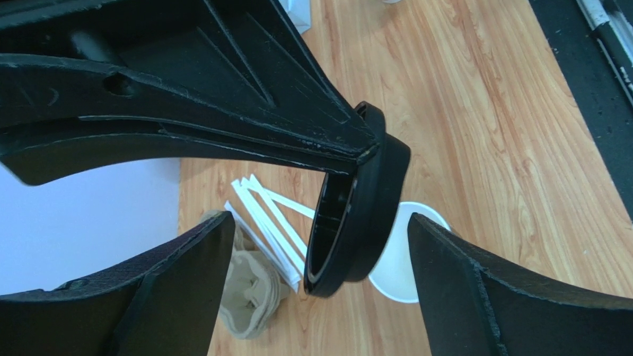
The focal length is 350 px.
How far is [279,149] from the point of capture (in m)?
0.121

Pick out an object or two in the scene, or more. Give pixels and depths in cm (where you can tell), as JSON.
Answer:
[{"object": "lid", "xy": [354, 218], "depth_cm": 11.4}, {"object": "cup", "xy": [405, 258]}]

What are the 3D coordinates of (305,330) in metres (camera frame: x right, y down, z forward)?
(-0.015, 0.209, 0.466)

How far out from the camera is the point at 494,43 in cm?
39.0

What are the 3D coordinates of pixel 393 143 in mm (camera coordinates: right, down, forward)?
(27, -12, 121)

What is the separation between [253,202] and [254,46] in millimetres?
483

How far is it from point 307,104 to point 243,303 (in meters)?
0.451

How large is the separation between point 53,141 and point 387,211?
0.362ft

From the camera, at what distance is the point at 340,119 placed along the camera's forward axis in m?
0.120

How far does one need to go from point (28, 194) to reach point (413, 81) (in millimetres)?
609

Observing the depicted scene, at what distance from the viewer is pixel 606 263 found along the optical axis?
0.284m

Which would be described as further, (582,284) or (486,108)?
(486,108)

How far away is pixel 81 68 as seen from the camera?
95mm

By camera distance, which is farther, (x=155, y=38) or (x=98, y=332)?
(x=155, y=38)

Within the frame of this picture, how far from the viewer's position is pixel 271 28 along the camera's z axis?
0.131 m

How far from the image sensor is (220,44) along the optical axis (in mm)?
122

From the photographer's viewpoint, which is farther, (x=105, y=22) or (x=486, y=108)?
(x=486, y=108)

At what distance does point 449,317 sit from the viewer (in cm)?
10.4
